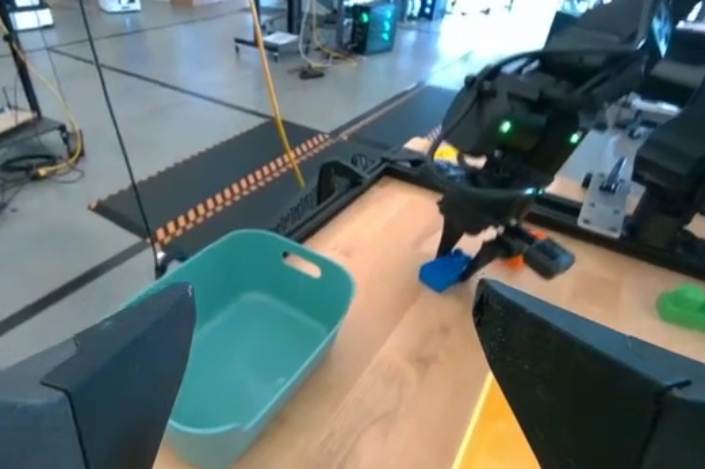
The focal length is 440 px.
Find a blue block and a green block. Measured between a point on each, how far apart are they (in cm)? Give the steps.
Blue block: pixel (441, 272), depth ≈ 49.5 cm
Green block: pixel (690, 311), depth ≈ 45.6 cm
Gap across the image ≈ 25.4 cm
Depth gap = 49.5 - 45.6 = 3.9 cm
Straight-line distance = √(gap across the image² + depth gap²) = √(25.4² + 3.9²) = 25.7 cm
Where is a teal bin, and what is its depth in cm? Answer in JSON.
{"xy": [272, 308], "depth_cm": 46.4}
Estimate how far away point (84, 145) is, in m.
2.68
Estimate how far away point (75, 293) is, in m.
1.65
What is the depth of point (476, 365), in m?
0.42
